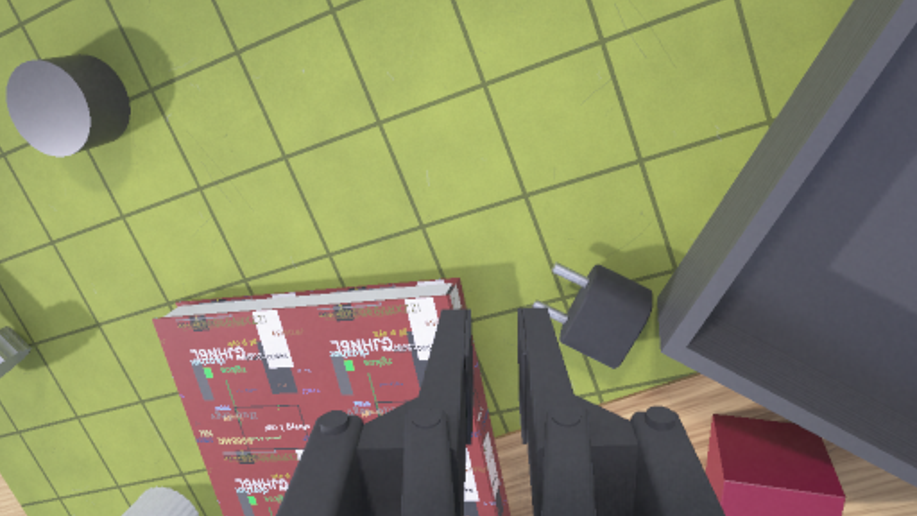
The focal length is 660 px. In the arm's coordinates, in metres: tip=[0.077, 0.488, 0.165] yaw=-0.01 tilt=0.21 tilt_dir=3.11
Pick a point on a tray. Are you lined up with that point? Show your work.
Tray: pixel (910, 187)
Going straight down, the gripper lands at: (556, 190)
Offset right in the image: about 0.126 m
Offset up in the image: about 0.007 m
Image right, in the arm's axes = (cos(yaw), sin(yaw)) = (cos(-0.01), sin(-0.01)) = (1.000, -0.010)
Image up, in the arm's axes = (-sin(yaw), cos(yaw)) = (0.010, 1.000)
Move = offset right * image right + offset up * image up = 0.126 * (1.000, -0.010) + 0.007 * (0.010, 1.000) = (0.126, 0.006) m
Target = tip + move = (0.077, 0.488) + (0.126, 0.006) = (0.203, 0.494) m
Distance to move = sqrt(0.126^2 + 0.006^2) = 0.126 m
Lined up (within 0.02 m)? 0.126 >= 0.02, so no
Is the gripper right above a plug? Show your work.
Plug: pixel (602, 314)
Going straight down, the gripper lands at: (556, 190)
Offset right in the image: about 0.020 m
Offset up in the image: about -0.042 m
Image right, in the arm's axes = (cos(yaw), sin(yaw)) = (cos(-0.01), sin(-0.01)) = (1.000, -0.010)
Image up, in the arm's axes = (-sin(yaw), cos(yaw)) = (0.010, 1.000)
Move = offset right * image right + offset up * image up = 0.020 * (1.000, -0.010) + (-0.042) * (0.010, 1.000) = (0.020, -0.042) m
Target = tip + move = (0.077, 0.488) + (0.020, -0.042) = (0.097, 0.446) m
Distance to move = sqrt(0.020^2 + (-0.042)^2) = 0.047 m
Lined up (within 0.02 m)? 0.047 >= 0.02, so no
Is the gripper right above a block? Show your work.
Block: pixel (776, 495)
Going straight down, the gripper lands at: (556, 190)
Offset right in the image: about 0.086 m
Offset up in the image: about -0.100 m
Image right, in the arm's axes = (cos(yaw), sin(yaw)) = (cos(-0.01), sin(-0.01)) = (1.000, -0.010)
Image up, in the arm's axes = (-sin(yaw), cos(yaw)) = (0.010, 1.000)
Move = offset right * image right + offset up * image up = 0.086 * (1.000, -0.010) + (-0.100) * (0.010, 1.000) = (0.085, -0.101) m
Target = tip + move = (0.077, 0.488) + (0.085, -0.101) = (0.162, 0.387) m
Distance to move = sqrt(0.085^2 + (-0.101)^2) = 0.132 m
Lined up (within 0.02 m)? 0.132 >= 0.02, so no
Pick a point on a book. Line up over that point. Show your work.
Book: pixel (362, 368)
Going straight down, the gripper lands at: (556, 190)
Offset right in the image: about -0.083 m
Offset up in the image: about -0.080 m
Image right, in the arm's axes = (cos(yaw), sin(yaw)) = (cos(-0.01), sin(-0.01)) = (1.000, -0.010)
Image up, in the arm's axes = (-sin(yaw), cos(yaw)) = (0.010, 1.000)
Move = offset right * image right + offset up * image up = -0.083 * (1.000, -0.010) + (-0.080) * (0.010, 1.000) = (-0.084, -0.079) m
Target = tip + move = (0.077, 0.488) + (-0.084, -0.079) = (-0.007, 0.409) m
Distance to move = sqrt((-0.084)^2 + (-0.079)^2) = 0.115 m
Lined up to begin with (within 0.02 m)? 0.115 >= 0.02, so no
